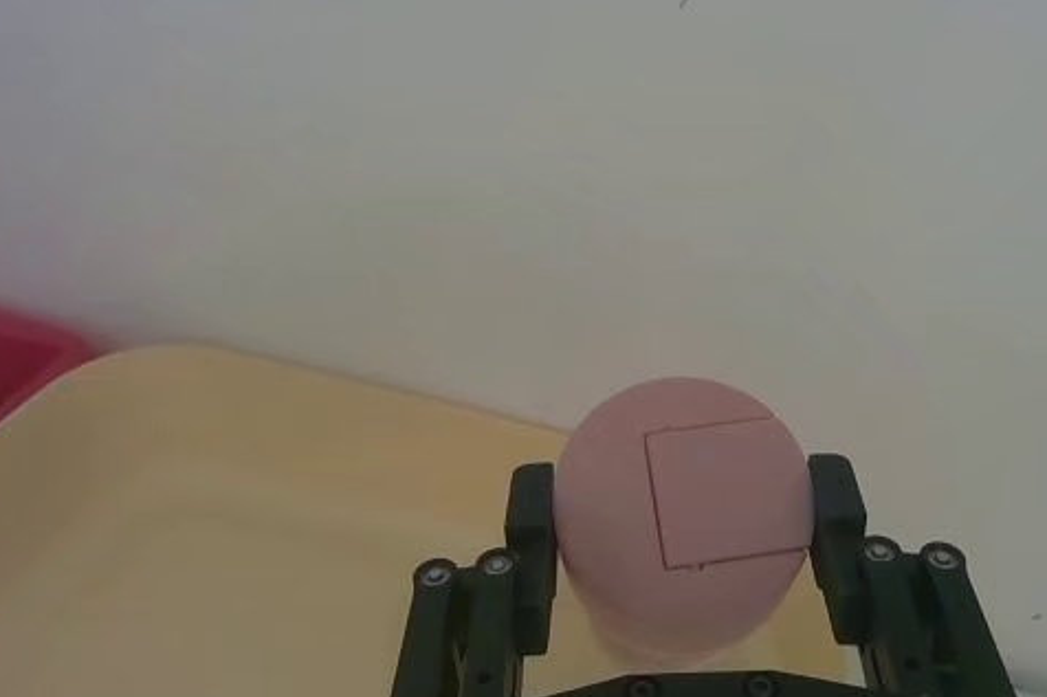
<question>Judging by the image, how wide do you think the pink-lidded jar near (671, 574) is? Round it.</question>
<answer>Approx. 2 inches.</answer>
